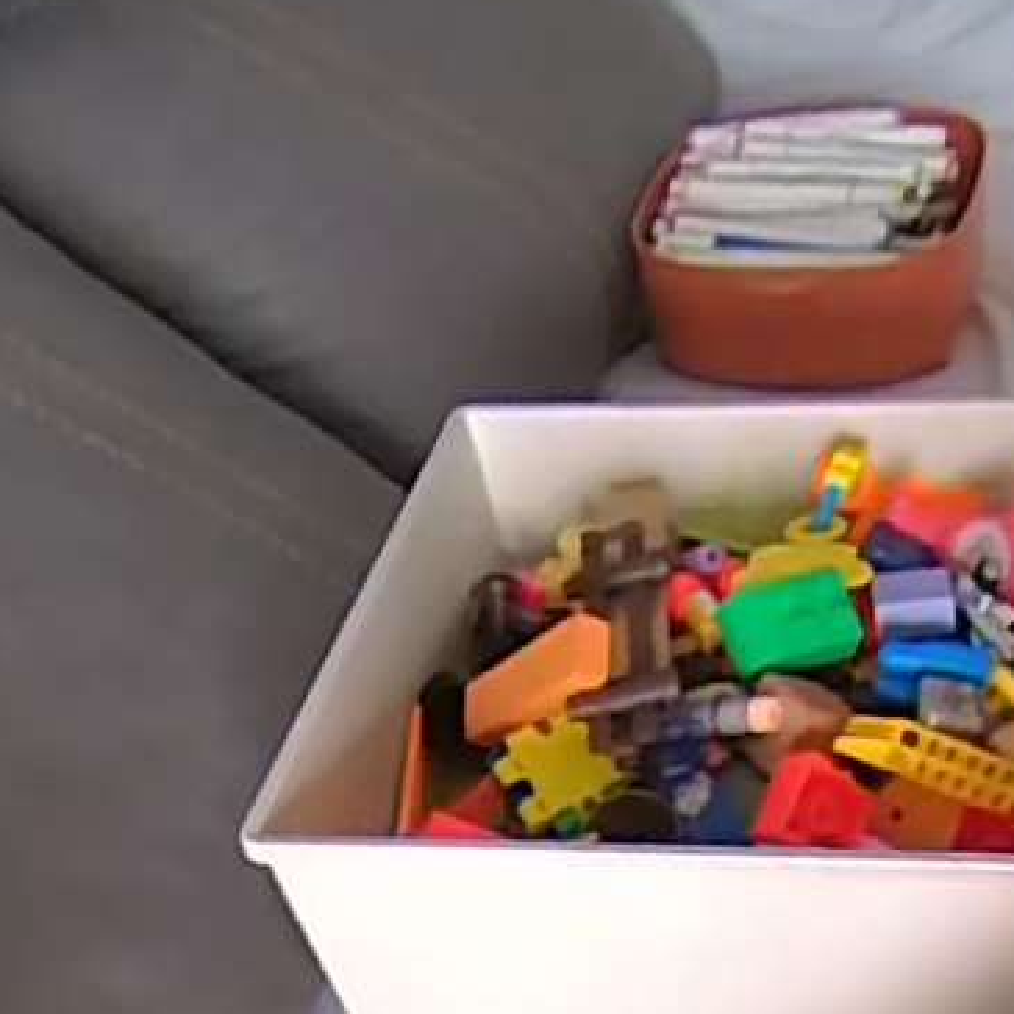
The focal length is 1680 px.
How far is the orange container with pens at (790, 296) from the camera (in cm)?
115.3
